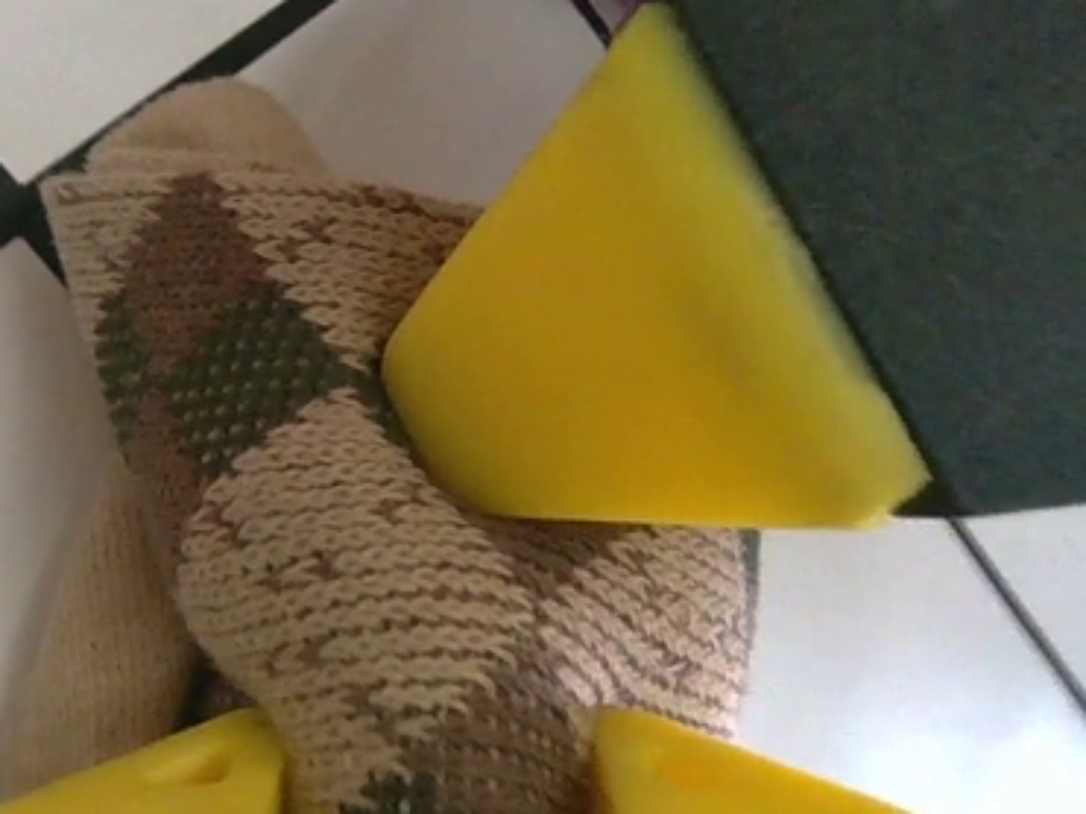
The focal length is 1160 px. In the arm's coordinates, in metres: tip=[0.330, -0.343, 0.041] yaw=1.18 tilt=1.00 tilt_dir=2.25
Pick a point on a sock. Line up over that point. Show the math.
Sock: pixel (364, 522)
Going straight down, the gripper lands at: (433, 774)
Error right in the picture ~ -0.013 m
Error up in the picture ~ 0.018 m
Picture right, in the arm's axes = (cos(yaw), sin(yaw)) = (cos(1.18), sin(1.18)) = (0.381, 0.925)
Picture up, in the arm's axes = (-sin(yaw), cos(yaw)) = (-0.925, 0.381)
Move = error right * picture right + error up * picture up = -0.013 * (0.381, 0.925) + 0.018 * (-0.925, 0.381) = (-0.022, -0.005) m
New position = tip + move = (0.330, -0.343) + (-0.022, -0.005) = (0.308, -0.348) m
Distance to move = sqrt((-0.022)**2 + (-0.005)**2) = 0.023 m
Lined up before the move (within 0.02 m)? 0.023 >= 0.02, so no
